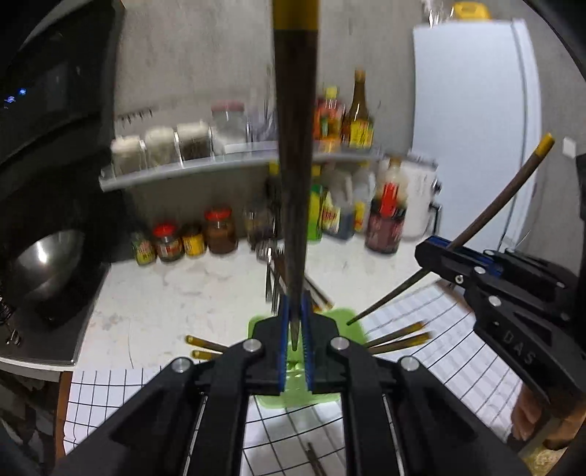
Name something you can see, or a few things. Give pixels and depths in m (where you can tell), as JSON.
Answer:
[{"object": "white fridge", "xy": [475, 127]}, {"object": "gold cap", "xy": [296, 14]}, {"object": "steel wok", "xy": [44, 263]}, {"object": "shelf", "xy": [190, 171]}, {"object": "green perforated utensil holder", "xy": [351, 331], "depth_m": 0.273}]

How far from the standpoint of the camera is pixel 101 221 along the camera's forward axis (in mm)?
513

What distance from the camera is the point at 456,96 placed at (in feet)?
1.66

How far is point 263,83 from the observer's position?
20.75 inches

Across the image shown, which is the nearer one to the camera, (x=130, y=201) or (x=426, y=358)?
(x=426, y=358)

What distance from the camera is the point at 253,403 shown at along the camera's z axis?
28.1 centimetres

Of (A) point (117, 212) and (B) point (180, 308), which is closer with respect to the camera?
(B) point (180, 308)

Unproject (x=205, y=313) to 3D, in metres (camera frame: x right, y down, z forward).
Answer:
(-0.189, 0.144, 0.452)

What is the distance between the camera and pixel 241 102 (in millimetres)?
473

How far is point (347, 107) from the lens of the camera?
2.097 ft

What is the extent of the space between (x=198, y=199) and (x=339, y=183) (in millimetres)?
435

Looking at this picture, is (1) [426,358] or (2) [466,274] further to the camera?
(1) [426,358]

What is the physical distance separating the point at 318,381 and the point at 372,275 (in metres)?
0.55

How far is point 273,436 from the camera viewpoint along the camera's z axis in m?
0.23

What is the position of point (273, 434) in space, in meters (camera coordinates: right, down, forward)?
(-0.027, 0.264, 0.235)

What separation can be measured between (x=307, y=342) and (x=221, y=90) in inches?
26.13

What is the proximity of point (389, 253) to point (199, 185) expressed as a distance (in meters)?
0.61

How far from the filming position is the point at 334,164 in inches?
26.87
